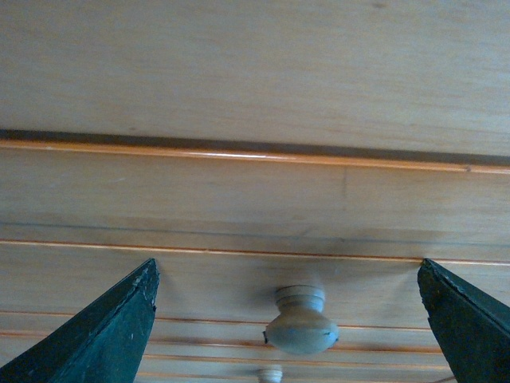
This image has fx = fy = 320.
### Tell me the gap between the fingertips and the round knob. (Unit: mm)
Looks like 22 mm.

